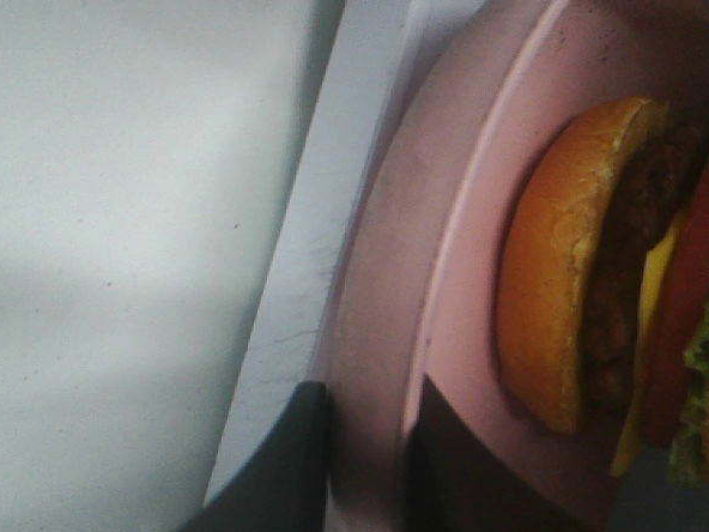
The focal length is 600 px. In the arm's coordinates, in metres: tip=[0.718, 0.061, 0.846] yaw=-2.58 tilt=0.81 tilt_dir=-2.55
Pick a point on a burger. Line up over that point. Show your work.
Burger: pixel (613, 320)
Going straight down, the gripper lands at: (146, 310)
Offset right in the image ≈ 0.067 m
Offset up in the image ≈ 0.009 m
Image right, in the arm's axes = (cos(yaw), sin(yaw)) = (cos(-2.58), sin(-2.58)) = (-0.846, -0.533)
Image up, in the arm's axes = (-sin(yaw), cos(yaw)) = (0.533, -0.846)
Move = offset right × image right + offset up × image up = 0.067 × (-0.846, -0.533) + 0.009 × (0.533, -0.846) = (-0.052, -0.043) m
Goal = tip + move = (0.718, 0.061) + (-0.052, -0.043) = (0.666, 0.018) m
Length of the move = √((-0.052)² + (-0.043)²) = 0.067 m
Already lined up (within 0.02 m)? 0.067 ≥ 0.02, so no
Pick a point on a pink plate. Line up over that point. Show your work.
Pink plate: pixel (426, 221)
Going straight down, the gripper lands at: (146, 310)
Offset right in the image ≈ -0.003 m
Offset up in the image ≈ 0.046 m
Image right, in the arm's axes = (cos(yaw), sin(yaw)) = (cos(-2.58), sin(-2.58)) = (-0.846, -0.533)
Image up, in the arm's axes = (-sin(yaw), cos(yaw)) = (0.533, -0.846)
Move = offset right × image right + offset up × image up = -0.003 × (-0.846, -0.533) + 0.046 × (0.533, -0.846) = (0.027, -0.037) m
Goal = tip + move = (0.718, 0.061) + (0.027, -0.037) = (0.745, 0.024) m
Length of the move = √(0.027² + (-0.037)²) = 0.046 m
Already lined up (within 0.02 m)? 0.046 ≥ 0.02, so no
